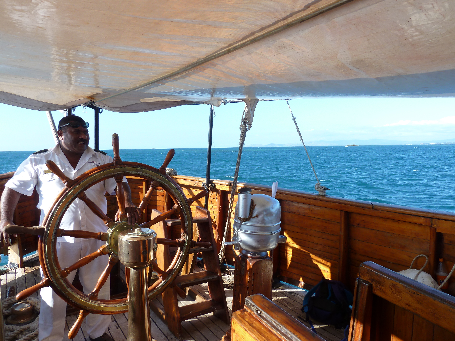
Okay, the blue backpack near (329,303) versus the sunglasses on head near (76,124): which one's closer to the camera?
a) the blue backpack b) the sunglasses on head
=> b) the sunglasses on head
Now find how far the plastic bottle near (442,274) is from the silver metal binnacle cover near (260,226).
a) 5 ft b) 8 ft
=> a) 5 ft
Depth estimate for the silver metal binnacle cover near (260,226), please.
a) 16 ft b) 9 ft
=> b) 9 ft
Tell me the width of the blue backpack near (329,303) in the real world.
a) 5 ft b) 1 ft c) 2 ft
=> b) 1 ft
